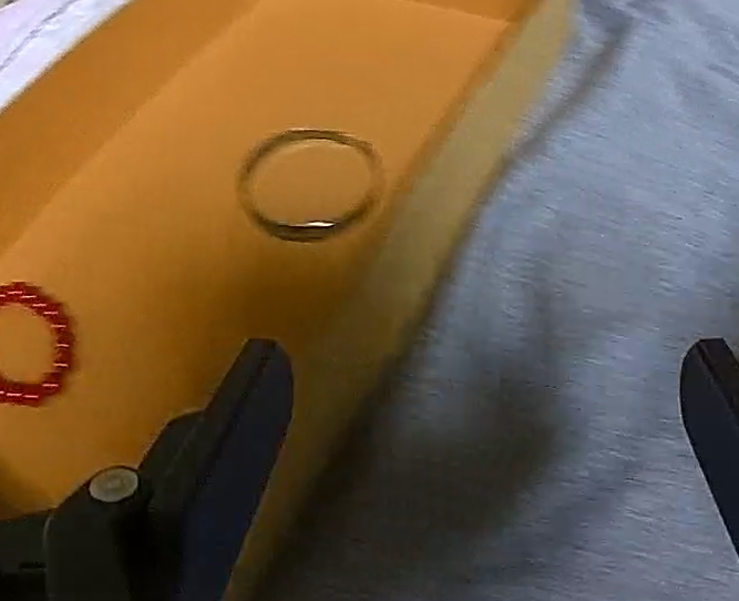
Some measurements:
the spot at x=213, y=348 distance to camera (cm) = 26
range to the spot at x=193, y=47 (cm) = 37
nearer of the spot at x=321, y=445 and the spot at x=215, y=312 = spot at x=321, y=445
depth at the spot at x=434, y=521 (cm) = 21
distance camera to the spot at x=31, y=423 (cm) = 25
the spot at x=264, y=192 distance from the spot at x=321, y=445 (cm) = 13
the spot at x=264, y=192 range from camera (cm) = 30
